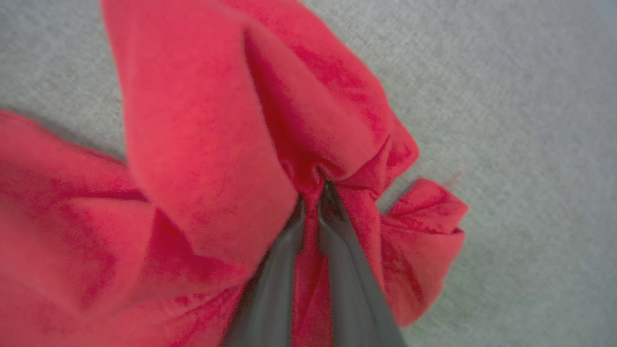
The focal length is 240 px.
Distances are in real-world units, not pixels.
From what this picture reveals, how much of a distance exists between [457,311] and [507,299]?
3.0cm

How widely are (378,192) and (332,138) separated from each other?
29 mm

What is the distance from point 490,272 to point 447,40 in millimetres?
106

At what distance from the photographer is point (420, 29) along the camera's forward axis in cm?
9.2

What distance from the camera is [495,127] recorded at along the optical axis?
0.102 metres

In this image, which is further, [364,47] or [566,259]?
[566,259]

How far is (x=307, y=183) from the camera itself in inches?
3.62

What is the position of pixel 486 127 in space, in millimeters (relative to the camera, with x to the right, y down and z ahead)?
(78, -19, 101)

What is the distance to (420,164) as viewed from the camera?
9.5 centimetres

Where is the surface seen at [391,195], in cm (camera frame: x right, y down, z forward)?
(3.4, 1.0, 9.6)

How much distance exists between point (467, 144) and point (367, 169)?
4.8 centimetres

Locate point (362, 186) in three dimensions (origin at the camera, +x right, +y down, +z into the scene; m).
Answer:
(0.022, 0.006, 0.092)

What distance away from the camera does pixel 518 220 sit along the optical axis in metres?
0.108

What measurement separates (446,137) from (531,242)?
0.243 feet

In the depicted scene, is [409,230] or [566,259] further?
[566,259]

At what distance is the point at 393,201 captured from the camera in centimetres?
9.7

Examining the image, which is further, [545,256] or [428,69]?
[545,256]

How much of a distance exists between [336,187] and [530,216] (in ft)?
0.329

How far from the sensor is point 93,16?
75 mm

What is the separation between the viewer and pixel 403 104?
9.2 centimetres

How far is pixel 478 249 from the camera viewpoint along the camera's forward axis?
10.5 centimetres
